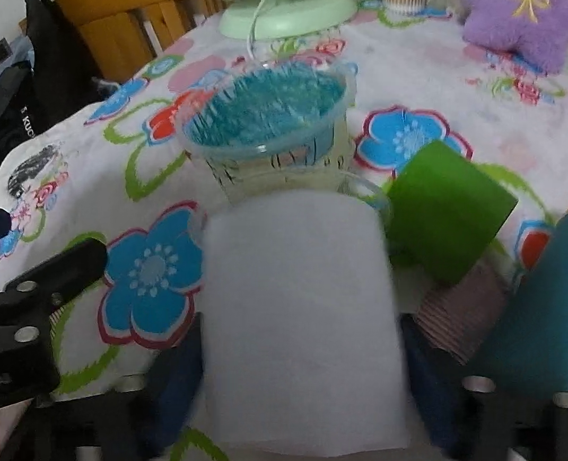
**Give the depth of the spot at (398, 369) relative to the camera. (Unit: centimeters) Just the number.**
8.2

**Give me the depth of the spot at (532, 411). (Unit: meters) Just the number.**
0.056

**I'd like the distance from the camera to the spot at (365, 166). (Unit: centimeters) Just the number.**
19.0

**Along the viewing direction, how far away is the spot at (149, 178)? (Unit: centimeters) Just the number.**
21.9

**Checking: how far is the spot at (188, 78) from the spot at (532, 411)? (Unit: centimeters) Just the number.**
34.8

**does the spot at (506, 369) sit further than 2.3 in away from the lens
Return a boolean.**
true

